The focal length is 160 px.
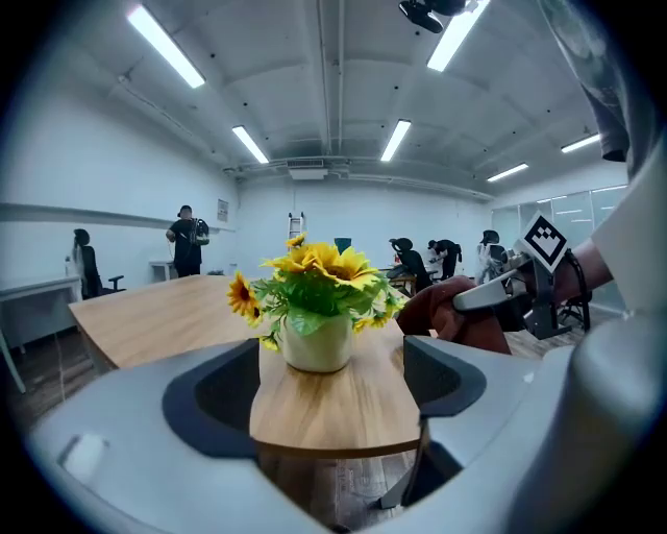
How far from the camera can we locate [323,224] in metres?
4.386

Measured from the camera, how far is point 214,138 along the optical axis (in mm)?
2360

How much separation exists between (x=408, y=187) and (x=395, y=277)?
4.071 m

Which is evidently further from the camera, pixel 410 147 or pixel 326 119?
pixel 410 147

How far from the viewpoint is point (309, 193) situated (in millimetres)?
4337

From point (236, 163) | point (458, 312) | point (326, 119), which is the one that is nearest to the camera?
point (458, 312)

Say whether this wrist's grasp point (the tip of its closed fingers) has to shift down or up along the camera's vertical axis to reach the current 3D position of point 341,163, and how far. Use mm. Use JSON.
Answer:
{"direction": "up", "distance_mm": 2640}

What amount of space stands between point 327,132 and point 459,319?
3925mm

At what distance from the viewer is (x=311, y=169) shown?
11.805ft

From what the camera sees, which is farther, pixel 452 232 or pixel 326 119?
pixel 452 232

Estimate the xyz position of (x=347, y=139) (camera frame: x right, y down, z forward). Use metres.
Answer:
(0.348, -3.083, 3.297)

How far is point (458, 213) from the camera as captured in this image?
4303mm

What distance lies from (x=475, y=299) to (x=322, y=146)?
14.738 feet

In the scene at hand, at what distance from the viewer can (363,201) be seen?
433.1cm

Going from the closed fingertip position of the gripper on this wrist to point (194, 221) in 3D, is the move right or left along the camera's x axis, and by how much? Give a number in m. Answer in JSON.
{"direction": "left", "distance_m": 2.223}

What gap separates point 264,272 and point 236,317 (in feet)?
14.810

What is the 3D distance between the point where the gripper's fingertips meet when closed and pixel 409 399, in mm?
122

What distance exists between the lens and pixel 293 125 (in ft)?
8.739

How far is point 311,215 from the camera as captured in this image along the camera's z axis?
4373mm

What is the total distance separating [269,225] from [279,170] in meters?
1.703

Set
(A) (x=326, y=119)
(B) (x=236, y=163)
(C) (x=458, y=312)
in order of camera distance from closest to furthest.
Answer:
(C) (x=458, y=312) → (A) (x=326, y=119) → (B) (x=236, y=163)

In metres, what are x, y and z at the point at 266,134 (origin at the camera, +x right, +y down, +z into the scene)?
(-1.513, -2.916, 2.785)

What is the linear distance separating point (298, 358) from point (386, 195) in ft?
16.108

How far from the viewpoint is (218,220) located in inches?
139.54

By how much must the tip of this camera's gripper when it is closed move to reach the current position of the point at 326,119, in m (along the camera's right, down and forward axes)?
(-0.138, -2.818, 2.277)

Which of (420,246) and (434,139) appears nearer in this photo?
(434,139)

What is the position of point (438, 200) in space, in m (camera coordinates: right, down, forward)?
(3.341, -2.000, 4.283)
